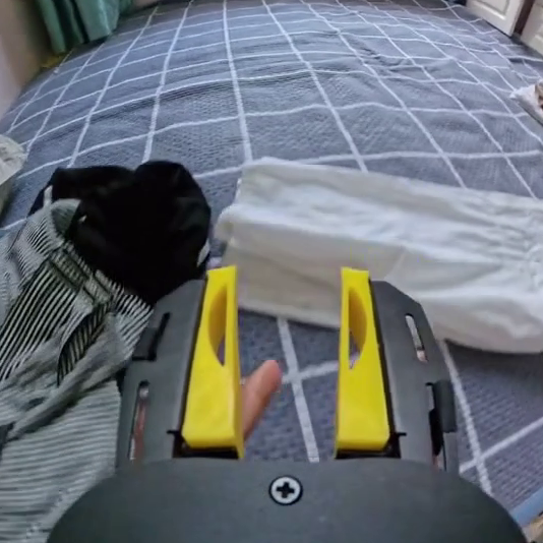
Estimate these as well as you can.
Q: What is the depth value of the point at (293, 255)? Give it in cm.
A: 36.2cm
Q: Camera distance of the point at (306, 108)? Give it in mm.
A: 510mm
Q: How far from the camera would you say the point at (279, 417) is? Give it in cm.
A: 27.6cm
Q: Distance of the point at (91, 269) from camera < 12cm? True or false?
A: false
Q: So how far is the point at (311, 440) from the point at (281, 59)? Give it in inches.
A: 31.7in
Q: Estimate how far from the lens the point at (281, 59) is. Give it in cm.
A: 62.3cm
